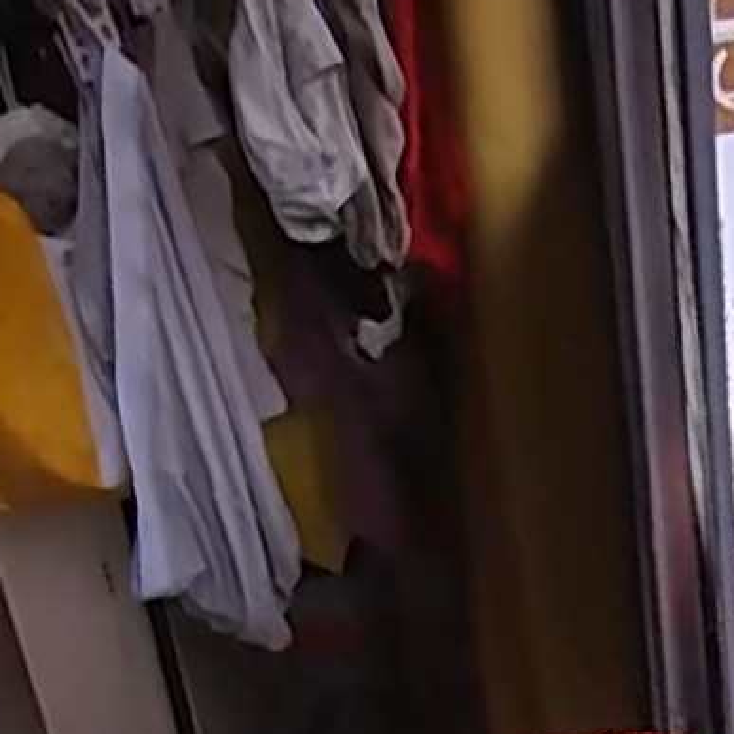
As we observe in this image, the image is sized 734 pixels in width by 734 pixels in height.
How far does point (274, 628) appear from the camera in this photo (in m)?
1.238

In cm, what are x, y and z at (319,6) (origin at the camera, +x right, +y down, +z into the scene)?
(-3.6, -27.1, 106.1)

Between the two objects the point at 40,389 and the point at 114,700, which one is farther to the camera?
the point at 114,700

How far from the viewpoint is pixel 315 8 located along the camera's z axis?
1063mm

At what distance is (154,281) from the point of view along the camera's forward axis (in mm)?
1167

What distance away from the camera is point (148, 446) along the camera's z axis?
121.6 cm

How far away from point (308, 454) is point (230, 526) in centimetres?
14.0

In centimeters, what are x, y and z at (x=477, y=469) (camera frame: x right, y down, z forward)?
(13.0, 12.2, 162.3)

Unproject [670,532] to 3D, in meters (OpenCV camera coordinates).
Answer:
(0.090, 0.049, 0.406)

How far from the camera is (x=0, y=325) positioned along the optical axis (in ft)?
4.587

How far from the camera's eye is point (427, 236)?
4.328ft

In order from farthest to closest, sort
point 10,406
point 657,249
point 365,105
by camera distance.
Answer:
point 10,406 > point 365,105 > point 657,249

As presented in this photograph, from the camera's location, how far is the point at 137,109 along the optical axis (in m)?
1.177

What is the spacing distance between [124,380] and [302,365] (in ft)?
0.688

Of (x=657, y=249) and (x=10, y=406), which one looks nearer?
(x=657, y=249)

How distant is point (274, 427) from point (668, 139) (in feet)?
3.184

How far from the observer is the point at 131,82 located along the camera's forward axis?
45.99 inches

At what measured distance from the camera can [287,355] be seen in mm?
1347

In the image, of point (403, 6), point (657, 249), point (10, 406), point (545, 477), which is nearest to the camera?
point (657, 249)

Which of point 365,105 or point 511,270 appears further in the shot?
point 511,270

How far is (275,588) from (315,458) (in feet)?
0.506

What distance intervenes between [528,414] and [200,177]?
0.504 meters

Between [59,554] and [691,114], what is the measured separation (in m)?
1.735
